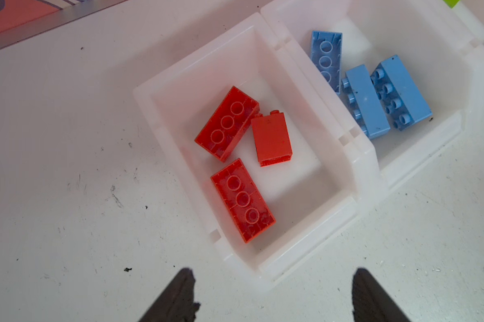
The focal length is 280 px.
**If the screen darkens row by row starting at the top, which of the small blue lego at <326, 40> or the red lego at <234, 183> goes dark first?**
The small blue lego.

**Moving a pointer leftward across the image, is the red lego at <234, 183> reached after the small blue lego at <326, 40>?**
Yes.

**To pan the camera from the small blue lego at <326, 40> toward the red lego at <234, 183>, which way should it turn, right or left?**
Left.

